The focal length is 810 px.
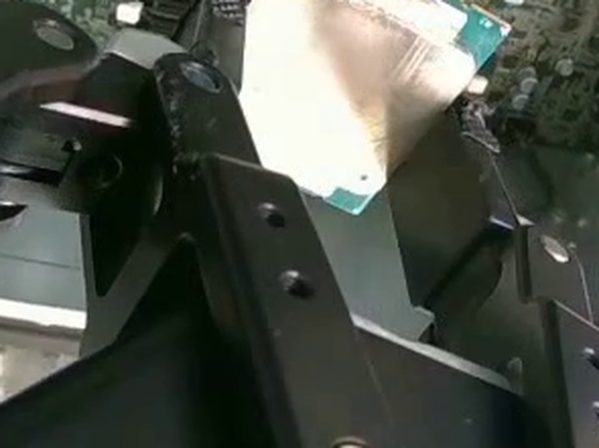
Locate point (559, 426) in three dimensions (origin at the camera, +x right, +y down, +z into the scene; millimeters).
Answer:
(26, 20, 83)

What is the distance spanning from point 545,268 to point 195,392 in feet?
0.203

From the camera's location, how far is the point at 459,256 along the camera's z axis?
5.09 inches

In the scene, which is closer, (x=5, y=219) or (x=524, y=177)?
(x=5, y=219)

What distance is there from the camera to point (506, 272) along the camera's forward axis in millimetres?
117

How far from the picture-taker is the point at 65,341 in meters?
0.241

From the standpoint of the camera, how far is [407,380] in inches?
3.39

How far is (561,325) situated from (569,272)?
0.021m

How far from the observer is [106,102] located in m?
0.105

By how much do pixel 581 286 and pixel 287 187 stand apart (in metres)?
0.050

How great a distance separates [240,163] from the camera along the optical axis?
9.4cm

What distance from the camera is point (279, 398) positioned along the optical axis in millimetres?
67

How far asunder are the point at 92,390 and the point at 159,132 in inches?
1.71

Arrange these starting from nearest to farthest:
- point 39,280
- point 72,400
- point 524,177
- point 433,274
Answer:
point 72,400 < point 433,274 < point 39,280 < point 524,177

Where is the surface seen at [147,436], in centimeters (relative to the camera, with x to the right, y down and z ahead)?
(-1.2, 1.7, 6.7)

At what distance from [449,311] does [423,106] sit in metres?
0.042

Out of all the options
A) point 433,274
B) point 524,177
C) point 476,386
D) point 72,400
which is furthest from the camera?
point 524,177

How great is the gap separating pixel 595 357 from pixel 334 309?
0.119 ft

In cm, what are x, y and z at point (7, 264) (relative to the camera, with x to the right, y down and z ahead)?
(-8.9, 1.2, 24.5)

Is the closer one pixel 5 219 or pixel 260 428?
pixel 260 428

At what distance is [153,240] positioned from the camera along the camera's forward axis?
0.098 m

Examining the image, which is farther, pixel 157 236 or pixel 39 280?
pixel 39 280

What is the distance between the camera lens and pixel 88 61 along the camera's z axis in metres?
0.101
